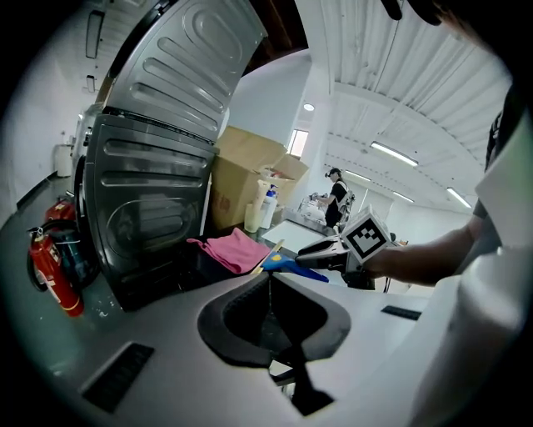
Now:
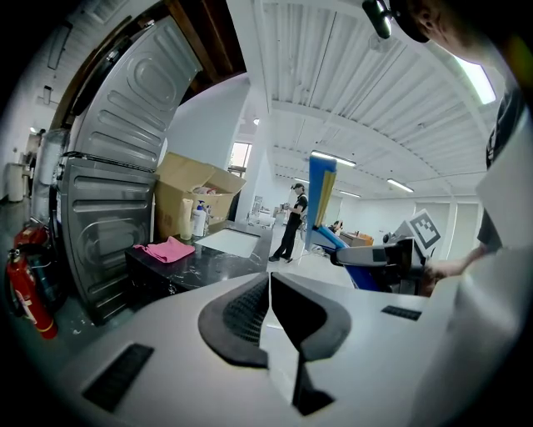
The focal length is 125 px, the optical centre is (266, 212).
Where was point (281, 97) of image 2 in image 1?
[343, 78]
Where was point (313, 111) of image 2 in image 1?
[378, 97]
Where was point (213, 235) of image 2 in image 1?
[276, 228]
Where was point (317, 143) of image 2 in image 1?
[379, 135]
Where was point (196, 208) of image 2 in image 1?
[266, 193]
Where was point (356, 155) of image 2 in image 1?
[419, 154]
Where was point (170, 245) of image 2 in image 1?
[236, 241]
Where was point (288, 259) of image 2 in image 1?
hidden
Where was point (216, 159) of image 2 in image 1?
[276, 141]
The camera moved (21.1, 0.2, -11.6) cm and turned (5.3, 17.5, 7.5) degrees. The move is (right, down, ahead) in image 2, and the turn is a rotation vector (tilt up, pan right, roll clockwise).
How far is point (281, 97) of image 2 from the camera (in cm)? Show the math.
In image 1: (343, 78)
Lens distortion: too large to triangulate
Depth ≈ 168.9 cm
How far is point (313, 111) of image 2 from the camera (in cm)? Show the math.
In image 1: (378, 97)
Lens distortion: too large to triangulate
Depth ≈ 172.9 cm
